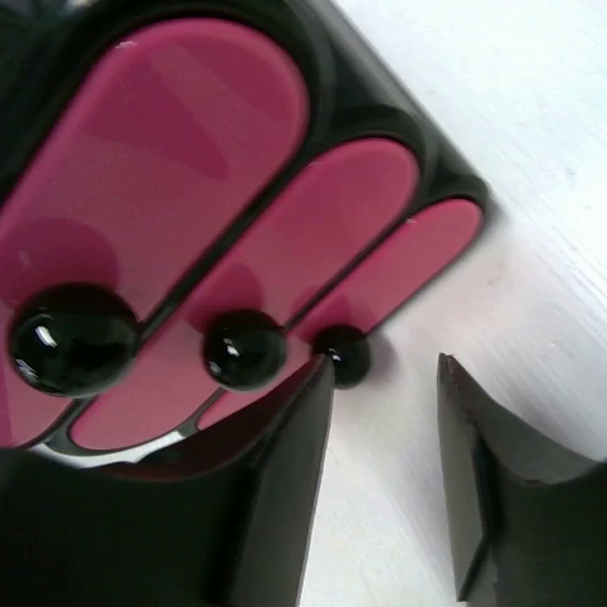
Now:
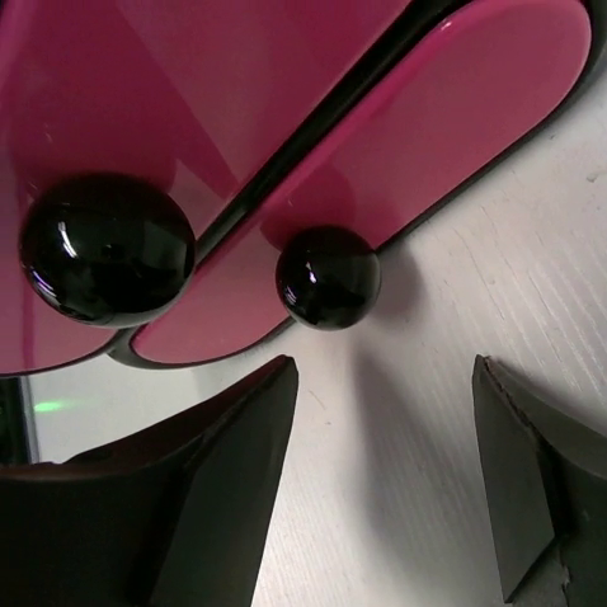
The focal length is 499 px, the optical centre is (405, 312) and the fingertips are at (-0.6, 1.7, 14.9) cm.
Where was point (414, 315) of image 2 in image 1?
[393, 377]
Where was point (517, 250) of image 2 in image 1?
[454, 327]
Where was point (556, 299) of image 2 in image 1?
[481, 353]
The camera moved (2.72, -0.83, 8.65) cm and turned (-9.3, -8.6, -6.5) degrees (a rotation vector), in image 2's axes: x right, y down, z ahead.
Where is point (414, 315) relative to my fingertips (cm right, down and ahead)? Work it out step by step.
In image 1: (393, 377)
Lens distortion: small
Without the rotation = (393, 377) rotated by (9.3, 8.6, 6.5) degrees = (465, 298)
Shift in x = 465 - 414 = 51 px
Pixels from centre = 465 - 405 = 60 px
Depth = (focal length * move right - pixels from centre * move ahead) / shift = (499 * 2.72 - 60 * 8.65) / 51 = (1357.28 - 519) / 51 = 838.28 / 51 = 16.4 cm
Right of the camera = (x - centre x) * depth / focal length = (414 - 405) * 16.4 / 499 = 0.3 cm
Down from the camera = (y - centre y) * depth / focal length = (315 - 312) * 16.4 / 499 = 0.1 cm
Offset = (right, down, depth) - fingertips = (0.3, 0.1, 16.4) - (-0.6, 1.7, 14.9) = (0.9, -1.6, 1.5) cm
Between the fingers? no
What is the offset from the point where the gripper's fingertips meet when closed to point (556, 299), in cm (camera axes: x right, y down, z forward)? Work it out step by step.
In image 1: (481, 353)
Lens distortion: small
Without the rotation = (481, 353) rotated by (9.3, 8.6, 6.5) degrees = (559, 285)
Shift in y = 285 - 299 = -14 px
Pixels from centre = 285 - 312 = -27 px
Depth = (focal length * move down - pixels from centre * move ahead) / shift = (499 * (-0.83) - (-27) * 8.65) / (-14) = (-414.17 - (-233.55)) / (-14) = -180.62 / (-14) = 12.9 cm
Right of the camera = (x - centre x) * depth / focal length = (556 - 405) * 12.9 / 499 = 3.9 cm
Down from the camera = (y - centre y) * depth / focal length = (299 - 312) * 12.9 / 499 = -0.3 cm
Offset = (right, down, depth) - fingertips = (3.9, -0.3, 12.9) - (-0.6, 1.7, 14.9) = (4.5, -2.0, -2.0) cm
Between the fingers? no
